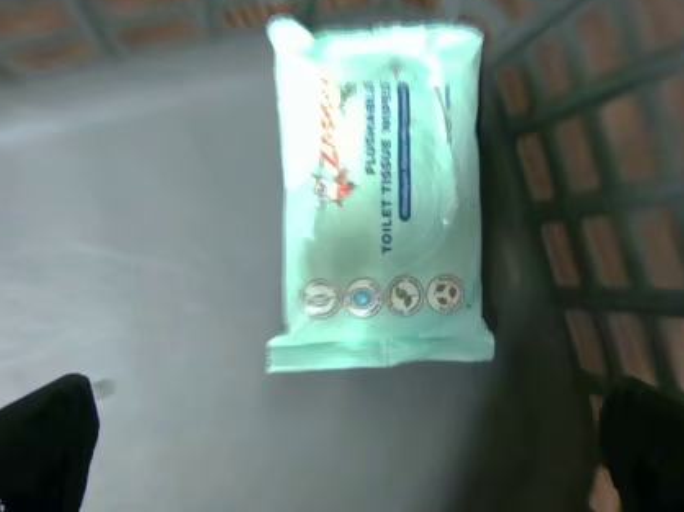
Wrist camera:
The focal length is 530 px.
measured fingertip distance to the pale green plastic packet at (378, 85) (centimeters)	13.2
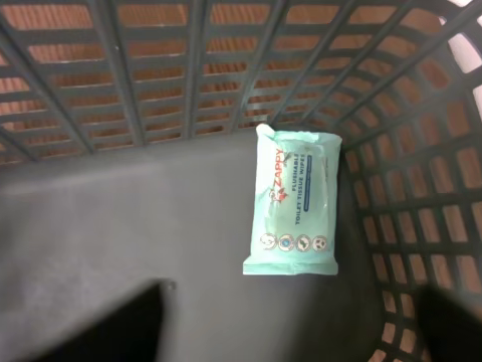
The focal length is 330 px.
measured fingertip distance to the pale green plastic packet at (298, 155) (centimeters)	20.4
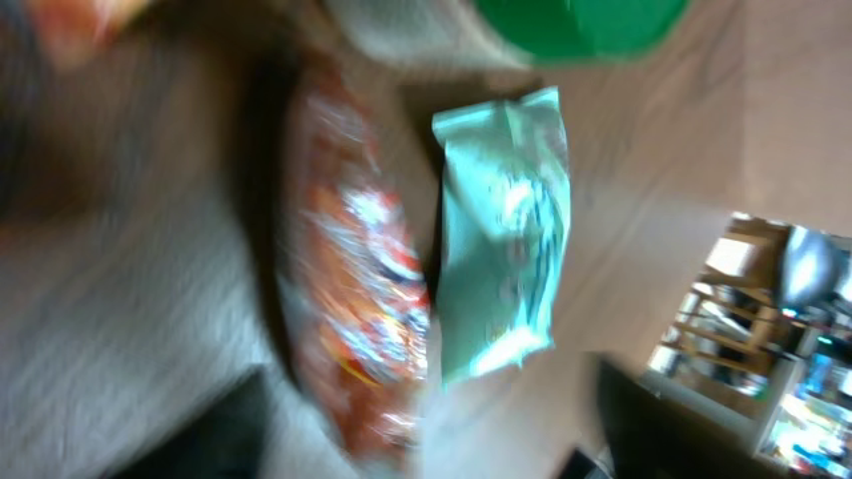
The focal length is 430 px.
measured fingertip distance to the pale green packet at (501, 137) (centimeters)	10.7
